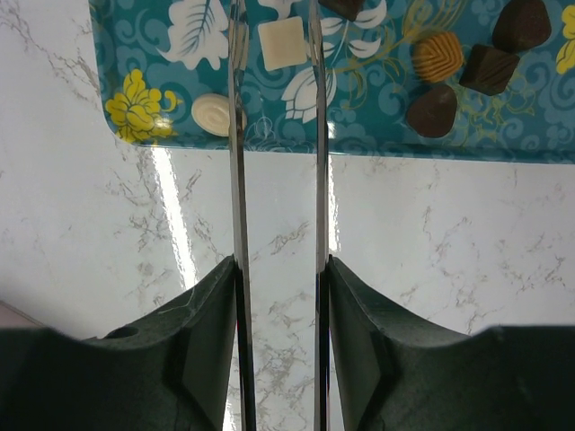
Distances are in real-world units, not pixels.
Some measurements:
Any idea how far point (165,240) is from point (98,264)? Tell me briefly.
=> Close to 63 millimeters.
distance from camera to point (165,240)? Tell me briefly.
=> Estimated at 284 millimeters.
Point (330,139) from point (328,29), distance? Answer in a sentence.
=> They're about 72 millimeters apart.
